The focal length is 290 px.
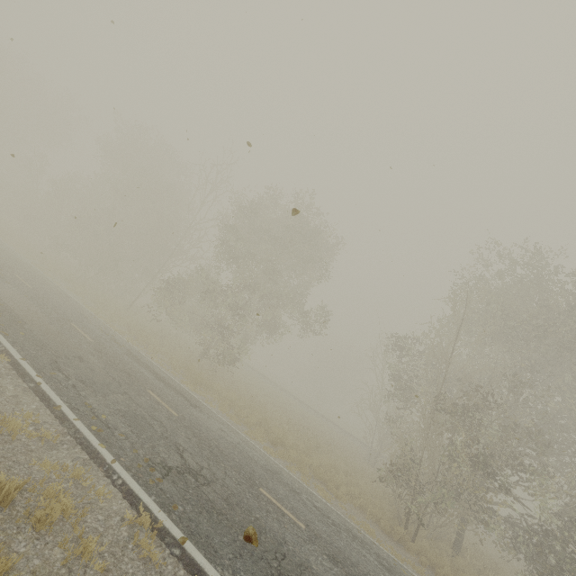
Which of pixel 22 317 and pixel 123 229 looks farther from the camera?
pixel 123 229

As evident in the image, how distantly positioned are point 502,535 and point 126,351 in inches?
721

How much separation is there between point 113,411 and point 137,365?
488 cm

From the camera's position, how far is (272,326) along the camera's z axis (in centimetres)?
2484

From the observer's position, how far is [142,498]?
17.4ft

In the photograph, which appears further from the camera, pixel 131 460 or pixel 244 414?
pixel 244 414

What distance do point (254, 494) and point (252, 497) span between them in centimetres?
20

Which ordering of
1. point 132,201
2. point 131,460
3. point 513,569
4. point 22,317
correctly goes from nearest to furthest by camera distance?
1. point 131,460
2. point 22,317
3. point 513,569
4. point 132,201

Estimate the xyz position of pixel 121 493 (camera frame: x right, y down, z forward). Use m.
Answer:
(-3.02, 3.75, 5.25)

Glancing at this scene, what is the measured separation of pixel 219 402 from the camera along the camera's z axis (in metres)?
15.3

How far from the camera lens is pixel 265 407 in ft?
67.1

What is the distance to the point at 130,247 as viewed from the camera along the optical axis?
2994cm

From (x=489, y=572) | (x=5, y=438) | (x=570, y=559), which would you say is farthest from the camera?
(x=489, y=572)

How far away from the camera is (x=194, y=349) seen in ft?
84.3

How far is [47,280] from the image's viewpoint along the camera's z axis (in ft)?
56.3

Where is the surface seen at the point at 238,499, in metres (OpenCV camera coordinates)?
(-1.21, 5.12, 6.99)

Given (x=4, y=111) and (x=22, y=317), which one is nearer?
(x=22, y=317)

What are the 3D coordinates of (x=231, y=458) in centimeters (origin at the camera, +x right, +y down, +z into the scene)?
(-175, 529, 894)

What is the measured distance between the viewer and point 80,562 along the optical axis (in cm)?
379

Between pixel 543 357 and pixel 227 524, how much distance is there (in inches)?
642

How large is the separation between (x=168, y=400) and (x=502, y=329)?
1634 centimetres

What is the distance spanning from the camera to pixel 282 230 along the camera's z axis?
2422 centimetres
